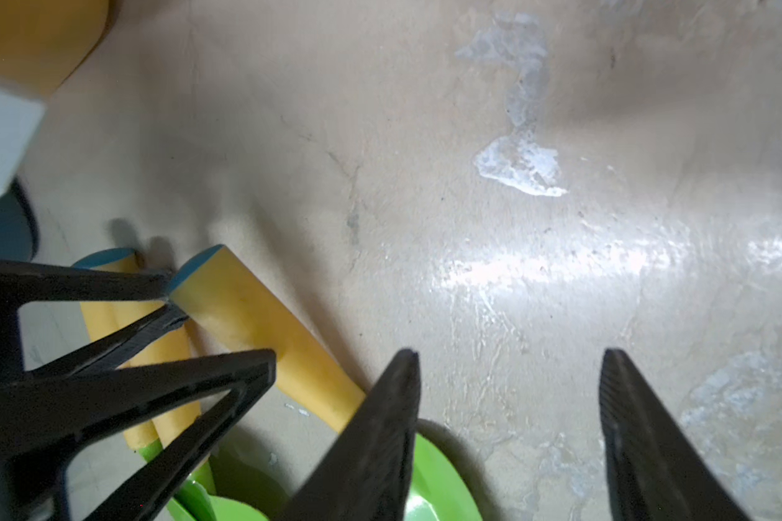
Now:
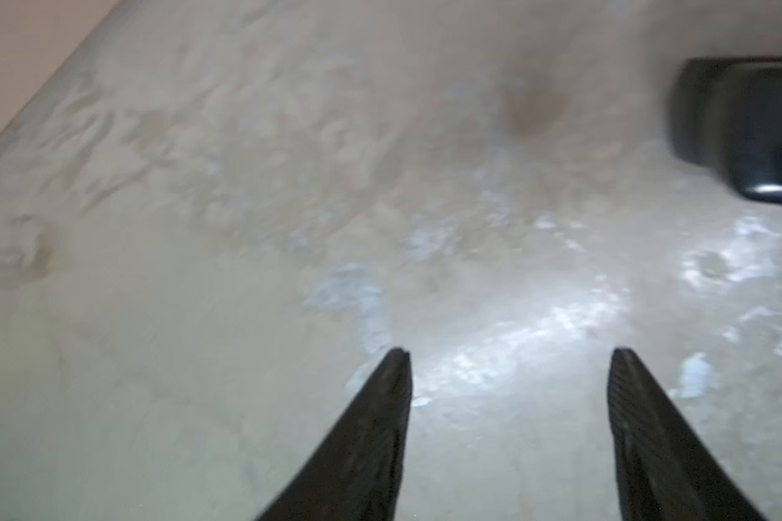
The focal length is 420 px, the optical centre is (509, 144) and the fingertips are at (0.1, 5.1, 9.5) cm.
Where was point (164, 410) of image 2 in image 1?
[285, 141]
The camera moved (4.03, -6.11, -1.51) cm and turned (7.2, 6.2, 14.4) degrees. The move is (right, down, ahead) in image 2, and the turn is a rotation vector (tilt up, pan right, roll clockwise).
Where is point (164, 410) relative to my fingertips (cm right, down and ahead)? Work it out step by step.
In image 1: (285, 141)
Lens distortion: small, but non-square pixels can throw off triangulation
Depth ≈ 18.3 cm
Right of the camera ≈ -15.1 cm
Down from the camera ≈ 10.8 cm
Offset = (right, down, depth) - fingertips = (-15.1, 10.8, 18.3) - (0.1, 5.1, 9.5) = (-15.2, 5.7, 8.8) cm
Between the fingers? no
